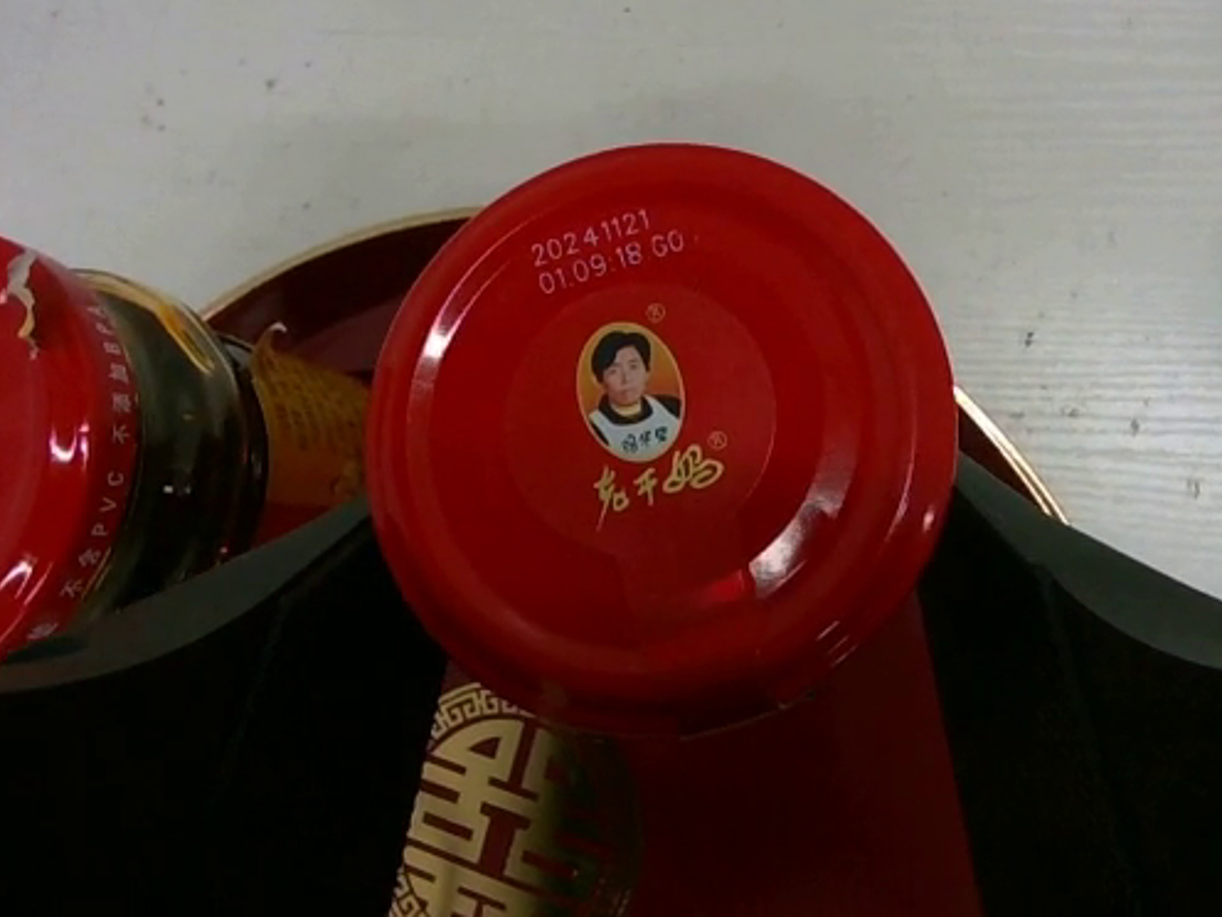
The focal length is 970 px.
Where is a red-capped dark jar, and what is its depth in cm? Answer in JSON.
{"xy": [663, 425], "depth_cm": 10.1}
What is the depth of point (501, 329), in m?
0.106
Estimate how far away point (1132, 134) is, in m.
0.243
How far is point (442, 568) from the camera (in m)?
0.099
